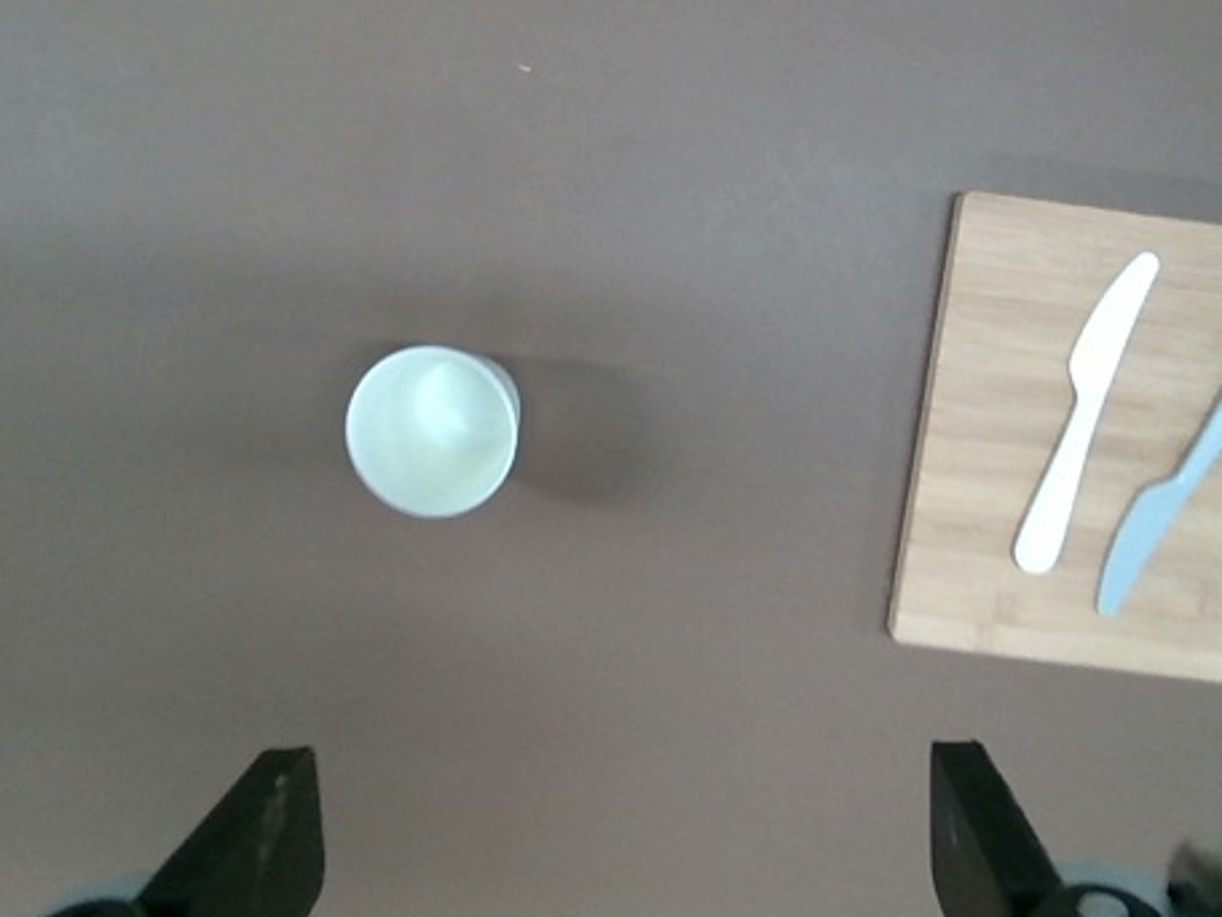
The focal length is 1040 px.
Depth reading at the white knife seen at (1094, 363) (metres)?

0.527

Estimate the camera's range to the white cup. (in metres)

0.471

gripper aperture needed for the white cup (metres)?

0.075

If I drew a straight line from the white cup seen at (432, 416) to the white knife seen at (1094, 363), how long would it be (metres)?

0.329

